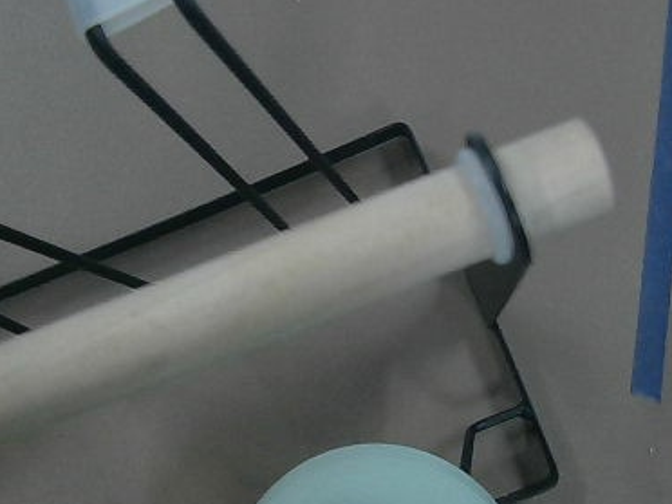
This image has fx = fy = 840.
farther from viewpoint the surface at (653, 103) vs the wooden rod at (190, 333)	surface at (653, 103)
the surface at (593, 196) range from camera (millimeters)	112
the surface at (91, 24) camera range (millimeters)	150
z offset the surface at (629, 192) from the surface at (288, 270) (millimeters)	173
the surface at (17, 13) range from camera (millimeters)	325
